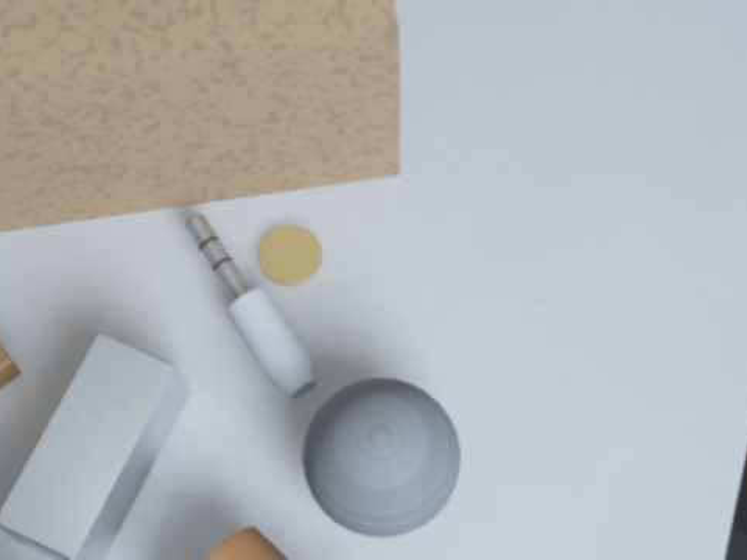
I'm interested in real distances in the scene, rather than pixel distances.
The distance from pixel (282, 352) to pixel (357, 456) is 4.8 centimetres.
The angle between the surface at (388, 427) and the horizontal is 9 degrees.
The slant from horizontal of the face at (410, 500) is 51 degrees.
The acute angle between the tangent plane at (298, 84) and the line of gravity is 0 degrees.
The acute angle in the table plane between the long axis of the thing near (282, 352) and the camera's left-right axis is 57 degrees.
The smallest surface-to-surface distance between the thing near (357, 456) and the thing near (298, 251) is 4.2 centimetres.
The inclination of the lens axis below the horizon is 69 degrees.
